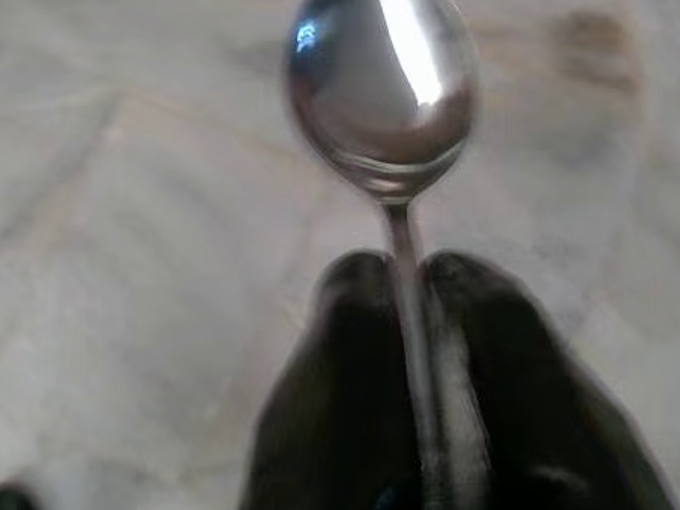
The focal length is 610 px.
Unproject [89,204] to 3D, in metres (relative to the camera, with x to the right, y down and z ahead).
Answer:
(-0.301, -0.061, 0.716)

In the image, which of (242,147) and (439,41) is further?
(242,147)

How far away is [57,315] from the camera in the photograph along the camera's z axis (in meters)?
0.682

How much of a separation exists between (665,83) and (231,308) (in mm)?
635

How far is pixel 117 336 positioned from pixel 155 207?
0.511 feet

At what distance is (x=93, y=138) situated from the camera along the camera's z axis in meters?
0.750

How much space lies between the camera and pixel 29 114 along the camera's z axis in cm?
76.7

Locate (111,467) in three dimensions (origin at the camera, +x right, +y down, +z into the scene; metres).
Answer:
(-0.247, 0.229, 0.649)

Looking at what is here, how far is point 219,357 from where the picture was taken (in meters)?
0.670

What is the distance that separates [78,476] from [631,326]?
62.5 centimetres

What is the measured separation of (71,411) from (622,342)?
0.610m

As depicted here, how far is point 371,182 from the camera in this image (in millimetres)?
119

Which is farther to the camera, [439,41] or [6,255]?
[6,255]

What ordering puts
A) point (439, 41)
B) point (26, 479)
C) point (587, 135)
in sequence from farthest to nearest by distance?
point (587, 135)
point (26, 479)
point (439, 41)

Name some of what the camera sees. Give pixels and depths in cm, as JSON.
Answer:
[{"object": "spoon", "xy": [380, 68], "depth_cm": 11.5}]

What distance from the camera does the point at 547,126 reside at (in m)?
0.773

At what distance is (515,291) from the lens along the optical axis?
0.077 m

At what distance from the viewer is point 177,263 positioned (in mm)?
693
